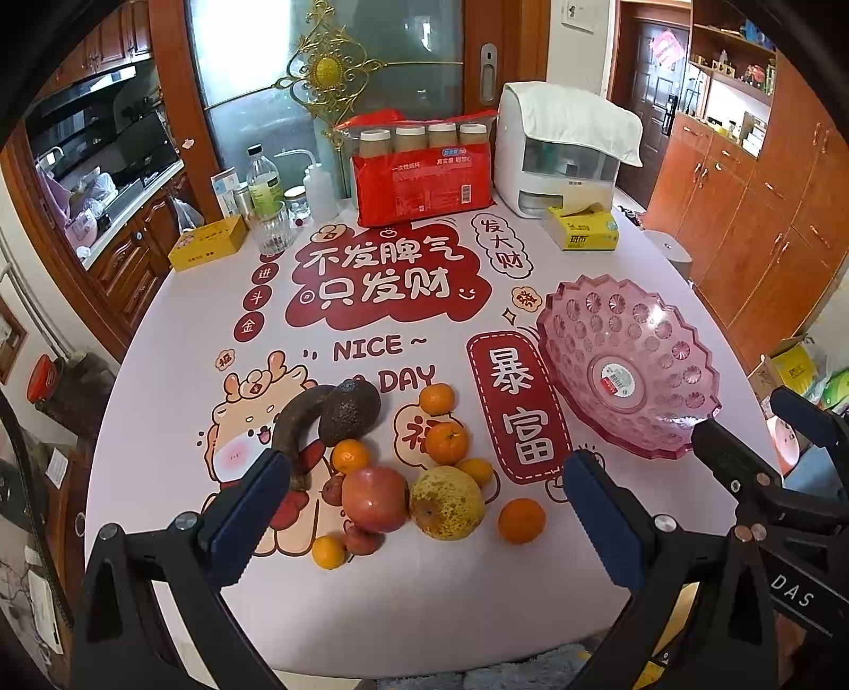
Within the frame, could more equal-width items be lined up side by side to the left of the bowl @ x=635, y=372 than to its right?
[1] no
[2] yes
2
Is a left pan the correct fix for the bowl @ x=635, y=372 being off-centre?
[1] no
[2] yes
1
